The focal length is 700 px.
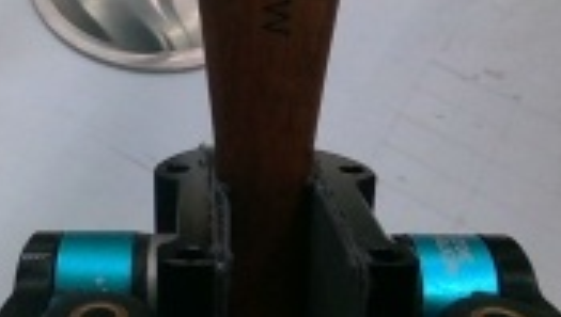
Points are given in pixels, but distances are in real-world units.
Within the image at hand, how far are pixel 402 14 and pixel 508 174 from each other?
4.16 inches

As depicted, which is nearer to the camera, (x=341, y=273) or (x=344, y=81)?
(x=341, y=273)

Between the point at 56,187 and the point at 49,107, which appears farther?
the point at 49,107

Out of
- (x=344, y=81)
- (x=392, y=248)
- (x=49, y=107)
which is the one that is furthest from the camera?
(x=344, y=81)

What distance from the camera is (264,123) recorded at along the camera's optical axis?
0.303ft

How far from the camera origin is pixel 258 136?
0.306ft

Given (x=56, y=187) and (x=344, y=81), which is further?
(x=344, y=81)

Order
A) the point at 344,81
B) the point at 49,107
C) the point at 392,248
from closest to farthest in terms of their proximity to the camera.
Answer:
the point at 392,248
the point at 49,107
the point at 344,81

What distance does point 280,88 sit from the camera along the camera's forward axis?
0.09 meters

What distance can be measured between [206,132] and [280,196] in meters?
0.24

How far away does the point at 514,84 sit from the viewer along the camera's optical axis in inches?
14.75

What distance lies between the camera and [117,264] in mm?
80

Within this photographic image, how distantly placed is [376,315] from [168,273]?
0.93 inches

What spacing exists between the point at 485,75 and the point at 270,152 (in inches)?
11.91

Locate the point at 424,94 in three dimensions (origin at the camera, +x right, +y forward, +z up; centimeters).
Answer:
(7.1, 36.5, 3.2)

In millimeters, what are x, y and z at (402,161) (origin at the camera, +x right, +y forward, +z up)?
(57, 342, -2)

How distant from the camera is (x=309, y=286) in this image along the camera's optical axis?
10.1 centimetres

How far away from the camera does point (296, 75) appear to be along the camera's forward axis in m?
0.09

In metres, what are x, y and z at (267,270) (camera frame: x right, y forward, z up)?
(-0.002, 0.104, -0.017)

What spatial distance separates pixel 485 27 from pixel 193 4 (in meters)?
0.16

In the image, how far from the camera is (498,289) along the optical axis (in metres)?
0.08

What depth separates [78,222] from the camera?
1.003 ft
